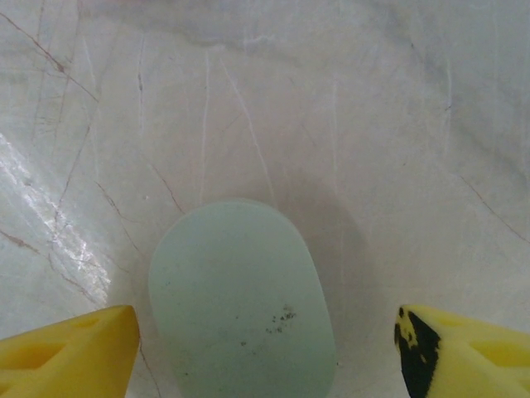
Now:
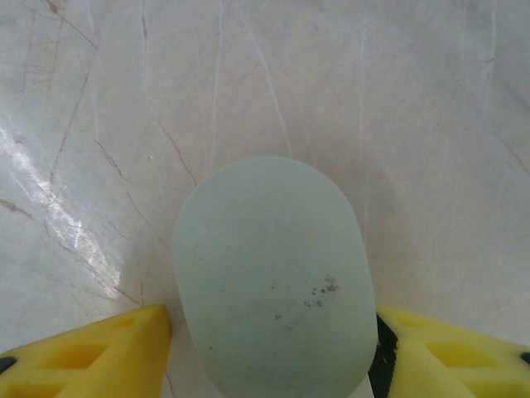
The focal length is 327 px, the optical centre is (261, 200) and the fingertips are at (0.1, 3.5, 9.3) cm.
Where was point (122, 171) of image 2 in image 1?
[120, 209]
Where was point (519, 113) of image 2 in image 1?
[476, 153]
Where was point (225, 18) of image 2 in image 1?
[211, 74]
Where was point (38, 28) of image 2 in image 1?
[47, 85]
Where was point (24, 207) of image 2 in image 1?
[31, 243]
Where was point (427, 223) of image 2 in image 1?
[398, 252]
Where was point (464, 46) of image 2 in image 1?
[424, 96]
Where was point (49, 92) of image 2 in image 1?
[55, 140]
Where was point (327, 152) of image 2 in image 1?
[304, 190]
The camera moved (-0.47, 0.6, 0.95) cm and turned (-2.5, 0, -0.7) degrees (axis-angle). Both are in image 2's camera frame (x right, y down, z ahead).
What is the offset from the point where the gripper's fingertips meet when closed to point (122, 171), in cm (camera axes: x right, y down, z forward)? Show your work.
Same point in image 1: (120, 209)
Lens distortion: small
Corrected for the turn = (120, 209) rotated by (2.5, 0, 0.7) degrees = (120, 193)
Disparity in y = 193 - 171 = 22 px
Pixels from centre = 193 - 200 = -7 px
Depth = (focal length * move down - pixels from centre * move ahead) / disparity = (327 * 0.6 - (-7) * 0.95) / 22 = (196.2 - (-6.65)) / 22 = 202.85 / 22 = 9.2 cm
Right of the camera = (x - centre x) * depth / focal length = (122 - 261) * 9.2 / 327 = -3.9 cm
Down from the camera = (y - centre y) * depth / focal length = (171 - 200) * 9.2 / 327 = -0.8 cm
Offset = (right, down, depth) - fingertips = (-3.9, -0.8, 9.2) - (0.1, 3.5, 9.3) = (-4.0, -4.3, -0.1) cm
Between the fingers? no
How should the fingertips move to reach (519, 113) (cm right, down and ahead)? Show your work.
Same point in image 1: (476, 153)
Lens distortion: small
Corrected for the turn = (476, 153) rotated by (2.5, 0, 0.7) degrees = (478, 141)
Disparity in x = 478 - 519 = -41 px
Pixels from centre = 478 - 261 = 217 px
Depth = (focal length * move right - pixels from centre * move ahead) / disparity = (327 * (-0.47) - 217 * 0.95) / (-41) = (-153.69 - 206.15) / (-41) = -359.84 / (-41) = 8.8 cm
Right of the camera = (x - centre x) * depth / focal length = (519 - 261) * 8.8 / 327 = 6.9 cm
Down from the camera = (y - centre y) * depth / focal length = (113 - 200) * 8.8 / 327 = -2.3 cm
Offset = (right, down, depth) - fingertips = (6.9, -2.3, 8.8) - (0.1, 3.5, 9.3) = (6.8, -5.8, -0.5) cm
Between the fingers? no
